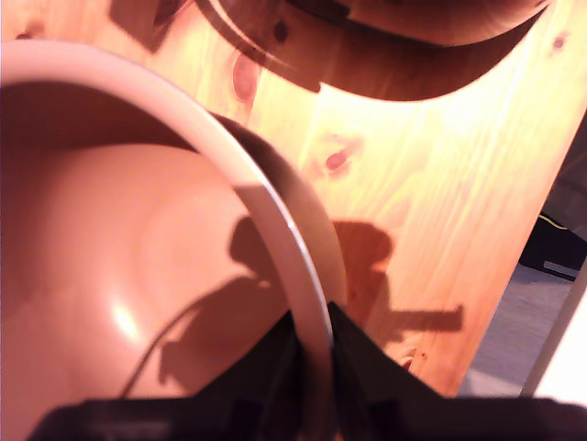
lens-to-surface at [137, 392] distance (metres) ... 0.18
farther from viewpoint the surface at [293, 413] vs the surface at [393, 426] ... surface at [293, 413]
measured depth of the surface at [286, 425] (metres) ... 0.10
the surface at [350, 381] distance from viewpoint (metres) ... 0.09
